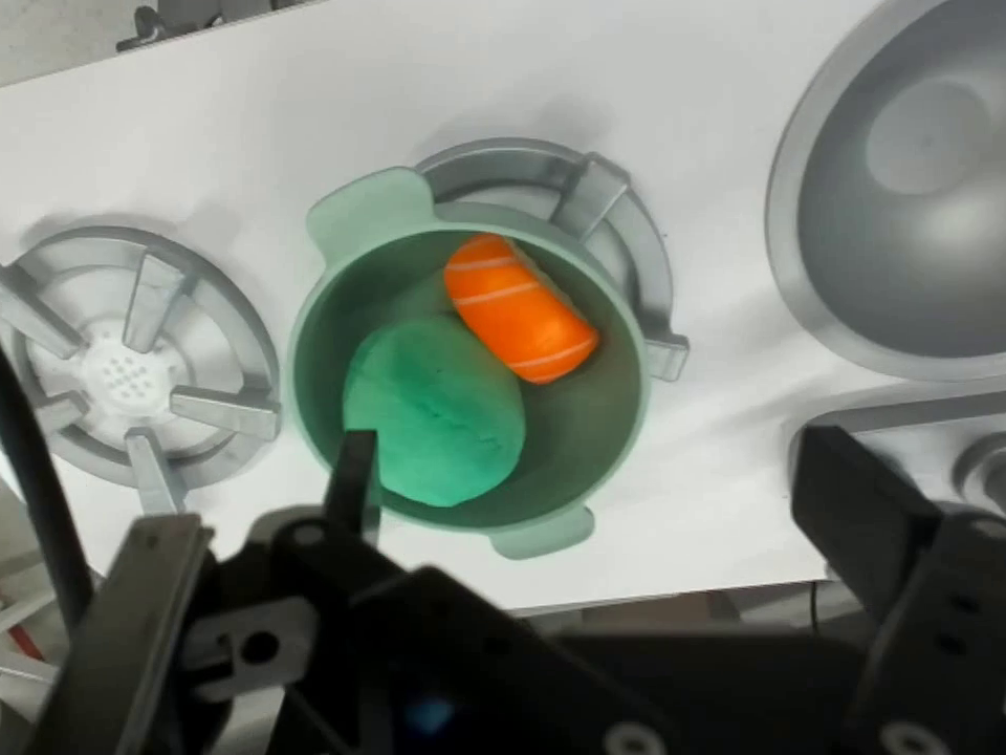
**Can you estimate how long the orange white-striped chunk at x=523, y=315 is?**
0.056m

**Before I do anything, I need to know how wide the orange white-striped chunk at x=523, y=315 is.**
0.029m

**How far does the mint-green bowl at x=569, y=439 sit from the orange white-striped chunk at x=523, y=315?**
0.059m

